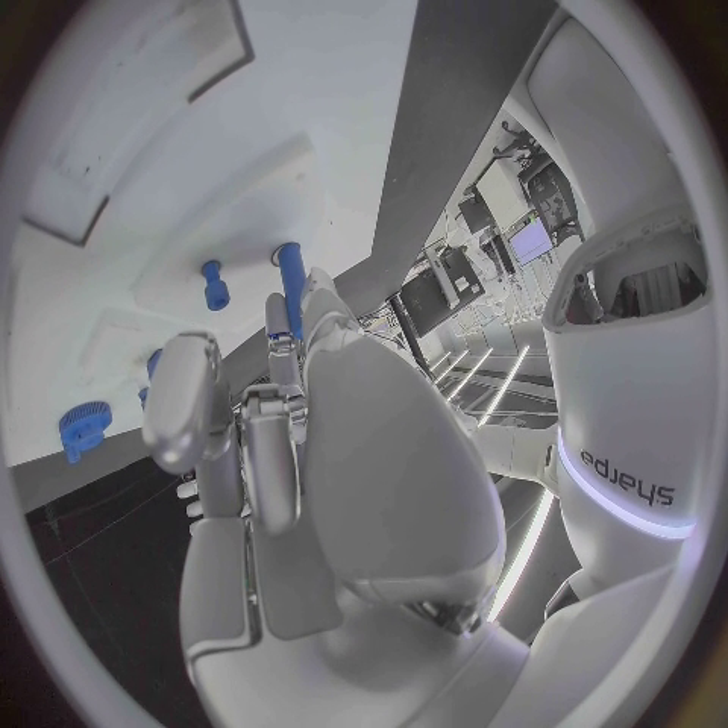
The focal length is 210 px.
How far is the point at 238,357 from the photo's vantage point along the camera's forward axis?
0.914ft

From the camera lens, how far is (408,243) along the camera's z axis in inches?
11.04

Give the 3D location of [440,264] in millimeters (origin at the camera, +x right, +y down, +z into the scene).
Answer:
(523, -502, 1168)

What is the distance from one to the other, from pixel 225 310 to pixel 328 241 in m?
0.096

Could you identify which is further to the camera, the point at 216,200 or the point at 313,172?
the point at 313,172

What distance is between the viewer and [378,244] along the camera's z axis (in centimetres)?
23.4

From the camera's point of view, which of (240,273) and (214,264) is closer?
(214,264)

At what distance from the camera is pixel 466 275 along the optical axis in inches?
48.00

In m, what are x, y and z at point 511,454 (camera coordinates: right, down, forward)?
(0.328, 0.154, 0.346)

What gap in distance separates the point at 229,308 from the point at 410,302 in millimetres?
1262

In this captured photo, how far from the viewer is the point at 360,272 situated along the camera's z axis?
28.5 centimetres

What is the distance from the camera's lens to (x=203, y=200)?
2.40 inches

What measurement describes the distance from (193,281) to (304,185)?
3.04 inches

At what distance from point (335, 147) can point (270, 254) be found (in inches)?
2.74

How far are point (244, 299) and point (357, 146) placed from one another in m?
0.124

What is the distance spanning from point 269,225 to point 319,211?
1.34 inches

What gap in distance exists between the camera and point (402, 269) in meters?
0.388

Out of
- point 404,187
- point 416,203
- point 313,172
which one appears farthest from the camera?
point 416,203

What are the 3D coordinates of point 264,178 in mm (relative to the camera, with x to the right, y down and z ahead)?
(-42, -68, 73)

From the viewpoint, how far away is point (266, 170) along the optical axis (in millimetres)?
70

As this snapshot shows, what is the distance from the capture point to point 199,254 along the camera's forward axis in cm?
8.2

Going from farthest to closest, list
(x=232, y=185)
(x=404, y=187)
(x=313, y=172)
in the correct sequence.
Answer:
(x=404, y=187)
(x=313, y=172)
(x=232, y=185)

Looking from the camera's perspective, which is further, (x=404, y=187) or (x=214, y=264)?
(x=404, y=187)
